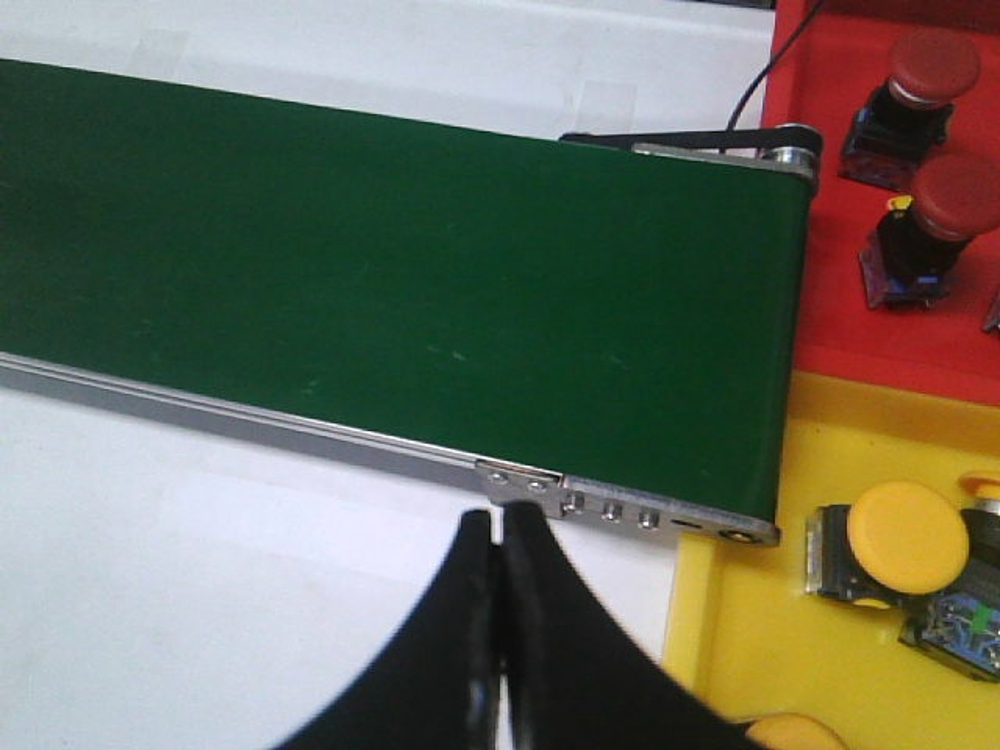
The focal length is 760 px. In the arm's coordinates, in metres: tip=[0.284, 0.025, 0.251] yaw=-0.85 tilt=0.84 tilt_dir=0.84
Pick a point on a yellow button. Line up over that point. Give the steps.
Yellow button: at (908, 538)
Where the gripper would land: (574, 666)
Error right in the image ~ 0.115 m
Error up in the image ~ 0.035 m
Image right, in the arm's axes = (cos(yaw), sin(yaw)) = (cos(-0.85), sin(-0.85)) = (0.660, -0.751)
Image up, in the arm's axes = (-sin(yaw), cos(yaw)) = (0.751, 0.660)
Move = error right * image right + error up * image up = 0.115 * (0.660, -0.751) + 0.035 * (0.751, 0.660) = (0.102, -0.063) m
Goal = tip + move = (0.284, 0.025) + (0.102, -0.063) = (0.386, -0.038) m
Length of the move = sqrt(0.102**2 + (-0.063)**2) = 0.120 m
Already lined up (within 0.02 m)? 0.120 >= 0.02, so no
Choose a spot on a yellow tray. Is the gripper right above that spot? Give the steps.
Yellow tray: at (758, 647)
Where the gripper would land: (574, 666)
Error right in the image ~ 0.073 m
Error up in the image ~ 0.010 m
Image right, in the arm's axes = (cos(yaw), sin(yaw)) = (cos(-0.85), sin(-0.85)) = (0.660, -0.751)
Image up, in the arm's axes = (-sin(yaw), cos(yaw)) = (0.751, 0.660)
Move = error right * image right + error up * image up = 0.073 * (0.660, -0.751) + 0.010 * (0.751, 0.660) = (0.056, -0.048) m
Goal = tip + move = (0.284, 0.025) + (0.056, -0.048) = (0.340, -0.023) m
Length of the move = sqrt(0.056**2 + (-0.048)**2) = 0.074 m
Lined up (within 0.02 m)? 0.074 >= 0.02, so no
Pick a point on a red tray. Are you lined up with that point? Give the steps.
Red tray: at (939, 352)
Where the gripper would land: (574, 666)
Error right in the image ~ 0.177 m
Error up in the image ~ 0.136 m
Image right, in the arm's axes = (cos(yaw), sin(yaw)) = (cos(-0.85), sin(-0.85)) = (0.660, -0.751)
Image up, in the arm's axes = (-sin(yaw), cos(yaw)) = (0.751, 0.660)
Move = error right * image right + error up * image up = 0.177 * (0.660, -0.751) + 0.136 * (0.751, 0.660) = (0.219, -0.043) m
Goal = tip + move = (0.284, 0.025) + (0.219, -0.043) = (0.503, -0.018) m
Length of the move = sqrt(0.219**2 + (-0.043)**2) = 0.223 m
Lined up (within 0.02 m)? 0.223 >= 0.02, so no
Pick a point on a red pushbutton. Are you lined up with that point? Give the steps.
Red pushbutton: at (957, 186)
Where the gripper would land: (574, 666)
Error right in the image ~ 0.163 m
Error up in the image ~ 0.169 m
Image right, in the arm's axes = (cos(yaw), sin(yaw)) = (cos(-0.85), sin(-0.85)) = (0.660, -0.751)
Image up, in the arm's axes = (-sin(yaw), cos(yaw)) = (0.751, 0.660)
Move = error right * image right + error up * image up = 0.163 * (0.660, -0.751) + 0.169 * (0.751, 0.660) = (0.234, -0.011) m
Goal = tip + move = (0.284, 0.025) + (0.234, -0.011) = (0.518, 0.014) m
Length of the move = sqrt(0.234**2 + (-0.011)**2) = 0.234 m
Lined up (within 0.02 m)? 0.234 >= 0.02, so no
